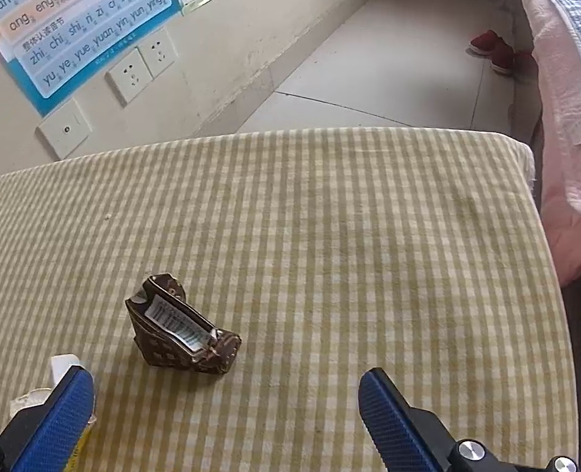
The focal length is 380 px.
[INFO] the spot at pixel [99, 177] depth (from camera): 30 cm
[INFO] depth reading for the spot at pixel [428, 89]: 108 cm
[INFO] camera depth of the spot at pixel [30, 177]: 33 cm
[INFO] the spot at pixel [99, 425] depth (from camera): 18 cm
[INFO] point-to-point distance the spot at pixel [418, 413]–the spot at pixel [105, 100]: 73 cm
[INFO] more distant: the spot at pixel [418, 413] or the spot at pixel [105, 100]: the spot at pixel [105, 100]
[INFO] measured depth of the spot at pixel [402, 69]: 115 cm
